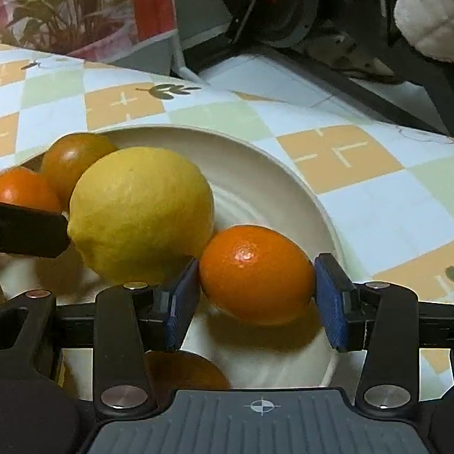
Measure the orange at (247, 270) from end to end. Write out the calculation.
Physical size: about 3.7 cm
Edge pixels: (206, 247), (307, 303)
Size in the image = sqrt((307 - 206)^2 + (303 - 247)^2) = 115 px
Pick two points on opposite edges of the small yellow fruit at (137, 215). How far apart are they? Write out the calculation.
Physical size: about 5.5 cm
Edge pixels: (69, 215), (213, 215)
Size in the image = 213 - 69 = 144 px
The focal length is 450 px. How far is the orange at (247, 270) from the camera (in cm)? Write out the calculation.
Depth = focal length * physical size / size in the image = 450 * 3.7 / 115 = 14.5 cm
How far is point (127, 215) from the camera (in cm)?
15.3
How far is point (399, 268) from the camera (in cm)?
19.1
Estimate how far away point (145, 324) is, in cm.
9.7
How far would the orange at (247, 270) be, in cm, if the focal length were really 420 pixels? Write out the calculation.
Depth = focal length * physical size / size in the image = 420 * 3.7 / 115 = 13.5 cm
